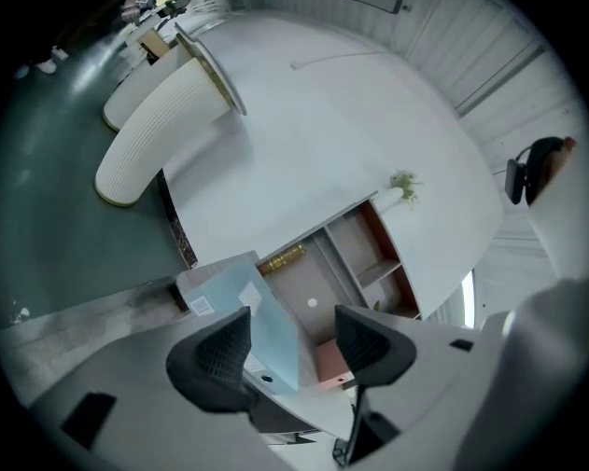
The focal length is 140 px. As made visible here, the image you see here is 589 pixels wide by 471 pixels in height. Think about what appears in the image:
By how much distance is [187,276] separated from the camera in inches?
9.45

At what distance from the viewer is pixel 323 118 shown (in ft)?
2.172

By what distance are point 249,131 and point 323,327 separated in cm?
117.4

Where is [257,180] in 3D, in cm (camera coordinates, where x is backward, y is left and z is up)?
(-68.4, 19.2, 28.4)

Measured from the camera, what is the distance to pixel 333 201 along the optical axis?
0.658 m

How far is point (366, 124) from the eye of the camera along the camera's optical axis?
644mm

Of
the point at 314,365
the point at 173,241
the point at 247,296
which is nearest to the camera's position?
the point at 247,296

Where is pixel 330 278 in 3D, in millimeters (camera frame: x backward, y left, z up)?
(-647, -175, -207)

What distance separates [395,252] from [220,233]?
0.837 metres

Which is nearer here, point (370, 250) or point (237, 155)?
point (370, 250)

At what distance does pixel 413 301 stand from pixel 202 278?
0.849m

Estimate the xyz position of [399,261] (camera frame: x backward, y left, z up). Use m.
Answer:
(-0.501, -0.440, -0.108)

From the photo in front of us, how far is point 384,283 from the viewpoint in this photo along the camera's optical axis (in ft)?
2.062

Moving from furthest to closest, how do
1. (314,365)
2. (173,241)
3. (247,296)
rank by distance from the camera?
(173,241)
(314,365)
(247,296)

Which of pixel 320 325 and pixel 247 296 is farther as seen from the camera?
pixel 320 325

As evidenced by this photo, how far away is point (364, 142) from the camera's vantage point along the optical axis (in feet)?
2.118

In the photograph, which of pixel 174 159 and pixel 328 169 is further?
pixel 174 159

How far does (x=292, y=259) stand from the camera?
0.499 metres

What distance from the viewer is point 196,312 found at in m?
0.200

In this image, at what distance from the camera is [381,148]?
0.638 m

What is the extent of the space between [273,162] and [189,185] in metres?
0.542

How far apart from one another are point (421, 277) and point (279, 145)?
1.075 metres

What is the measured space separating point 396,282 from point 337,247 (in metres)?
0.430
